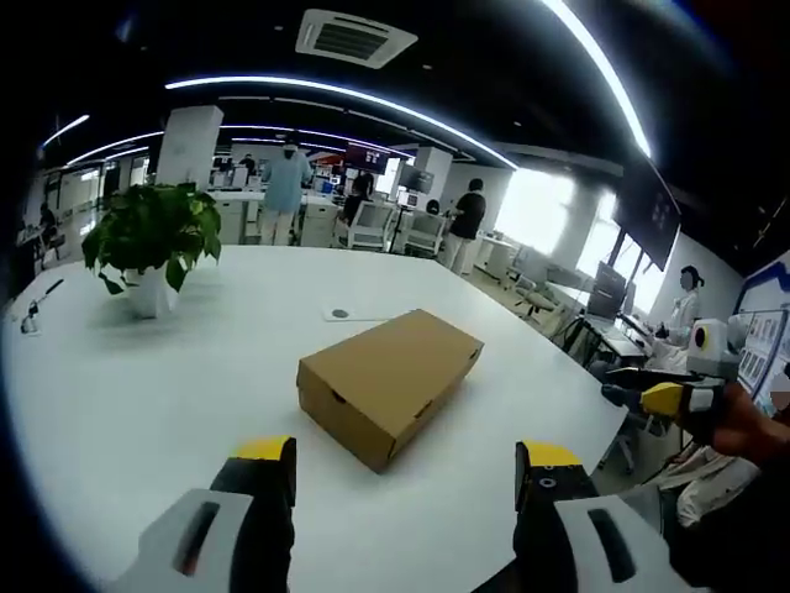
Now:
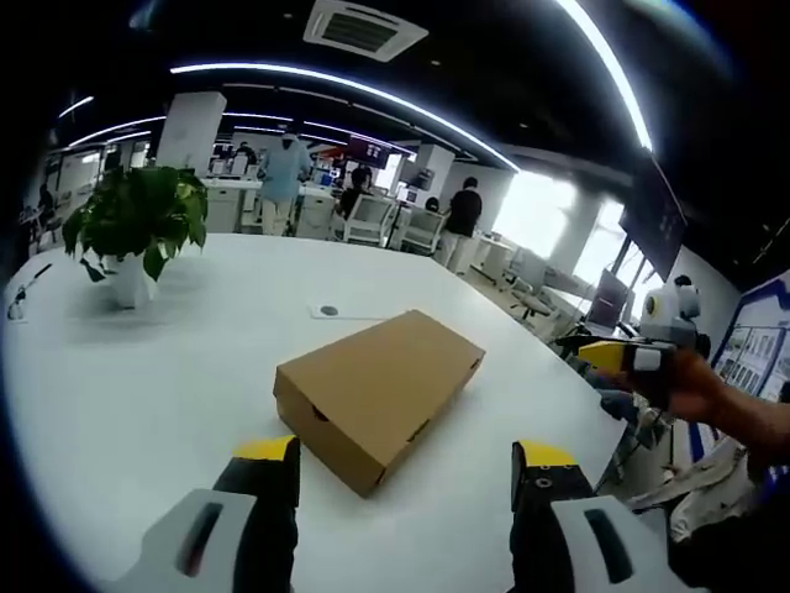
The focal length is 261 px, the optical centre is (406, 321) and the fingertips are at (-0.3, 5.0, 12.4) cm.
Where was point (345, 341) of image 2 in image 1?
[357, 338]
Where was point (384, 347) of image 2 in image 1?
[392, 342]
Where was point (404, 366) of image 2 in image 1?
[410, 357]
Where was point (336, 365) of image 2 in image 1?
[351, 357]
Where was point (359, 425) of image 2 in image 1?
[372, 404]
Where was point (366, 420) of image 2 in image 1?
[378, 401]
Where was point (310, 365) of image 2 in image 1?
[329, 357]
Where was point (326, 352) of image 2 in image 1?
[342, 347]
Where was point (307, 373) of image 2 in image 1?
[327, 364]
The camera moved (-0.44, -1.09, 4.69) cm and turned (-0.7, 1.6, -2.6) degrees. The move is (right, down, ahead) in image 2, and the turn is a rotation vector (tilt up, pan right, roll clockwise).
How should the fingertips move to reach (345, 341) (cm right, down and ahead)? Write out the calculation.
In image 1: (357, 338)
Lens distortion: small
Without the rotation = (357, 338) rotated by (0.7, -1.6, 2.6) degrees = (349, 332)
Disparity in y = 332 - 341 = -9 px, too small to triangulate
Estimated depth ≈ 33.3 cm
Right of the camera ≈ -8.0 cm
Down from the camera ≈ 2.6 cm
From the fingertips = (right, down, depth) - fingertips = (-8.0, 2.6, 33.3) - (-0.3, 5.0, 12.4) = (-7.7, -2.4, 20.9) cm
Is that point where the fingertips would close? no
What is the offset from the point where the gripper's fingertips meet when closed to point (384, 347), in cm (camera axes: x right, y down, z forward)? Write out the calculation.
In image 1: (392, 342)
Lens distortion: small
Without the rotation = (392, 342) rotated by (0.7, -1.6, 2.6) degrees = (384, 338)
Disparity in y = 338 - 347 = -9 px, too small to triangulate
Estimated depth ≈ 35.1 cm
Right of the camera = (x - centre x) * depth / focal length = (384 - 406) * 35.1 / 261 = -3.0 cm
Down from the camera = (y - centre y) * depth / focal length = (347 - 321) * 35.1 / 261 = 3.5 cm
From the fingertips = (right, down, depth) - fingertips = (-3.0, 3.5, 35.1) - (-0.3, 5.0, 12.4) = (-2.7, -1.5, 22.7) cm
Is that point where the fingertips would close? no
